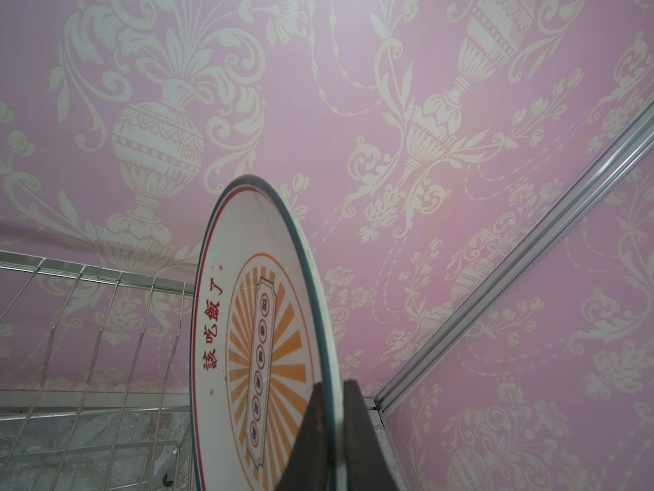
The image puts the spot at [18, 402] at a depth of 39.2cm.
The image puts the orange sunburst at [262, 339] at a depth of 15.6cm.
Out of the spot at [268, 191] and the spot at [18, 167], the one further from the camera is the spot at [18, 167].
The spot at [134, 69] sits 24.8cm from the camera.
The spot at [162, 474] lies at roughly 40.4cm from the camera.
The z-distance from the camera to the spot at [536, 232] is 50.5cm.
